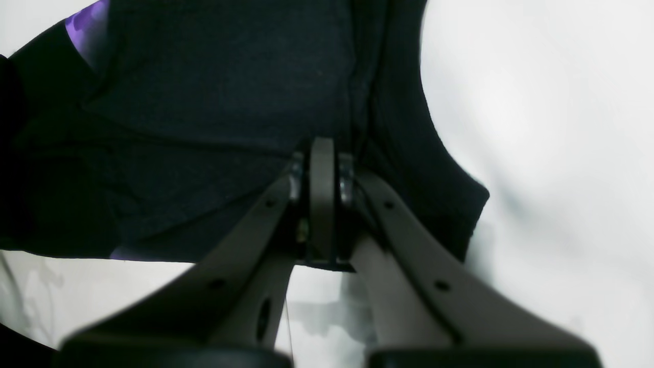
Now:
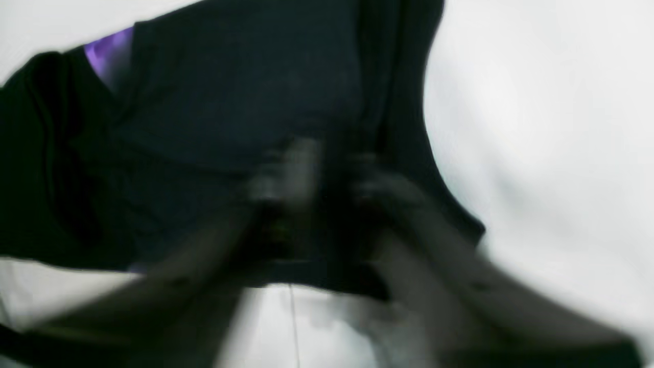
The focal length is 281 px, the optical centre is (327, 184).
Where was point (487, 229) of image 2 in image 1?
[492, 198]
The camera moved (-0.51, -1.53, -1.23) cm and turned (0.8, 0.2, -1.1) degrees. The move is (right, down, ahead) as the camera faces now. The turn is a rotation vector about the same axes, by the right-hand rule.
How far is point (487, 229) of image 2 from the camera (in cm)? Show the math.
Same point in image 1: (492, 198)
Lens distortion: small
With the camera's turn undone = (492, 198) rotated by (-0.8, -0.2, 1.1) degrees = (490, 205)
Parallax in y = 205 - 229 = -24 px
Pixels from centre = 205 - 184 = 21 px
Depth = (focal length * move down - pixels from centre * move ahead) / parallax = (281 * (-1.53) - 21 * (-1.23)) / (-24) = (-429.93 - (-25.83)) / (-24) = -404.1 / (-24) = 16.8 cm
